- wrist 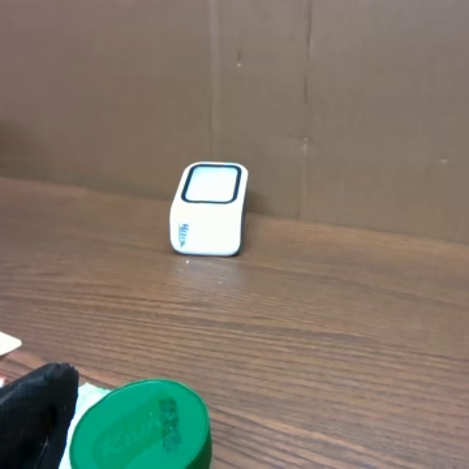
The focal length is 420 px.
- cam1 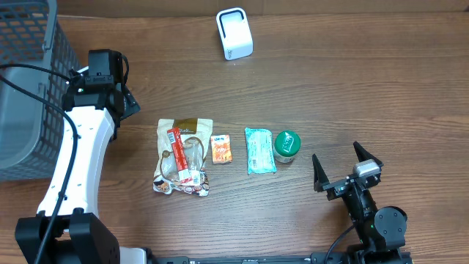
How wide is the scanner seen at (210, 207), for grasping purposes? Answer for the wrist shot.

About 9.2 centimeters, judging by the image.

